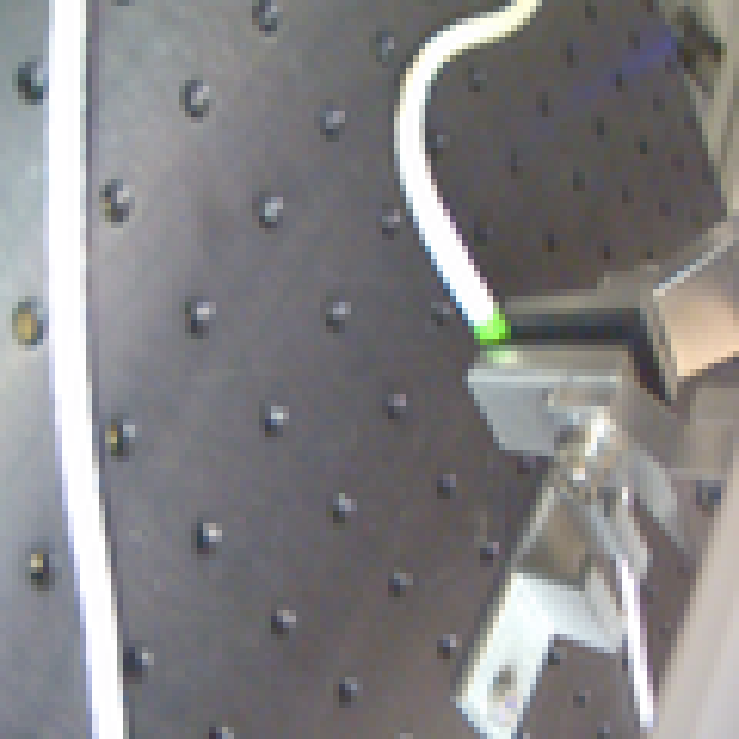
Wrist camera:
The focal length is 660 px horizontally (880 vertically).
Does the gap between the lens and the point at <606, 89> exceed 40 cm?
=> No.
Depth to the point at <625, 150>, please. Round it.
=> About 24 cm.
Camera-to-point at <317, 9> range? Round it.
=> About 15 cm.
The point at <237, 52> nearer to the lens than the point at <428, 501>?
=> Yes.
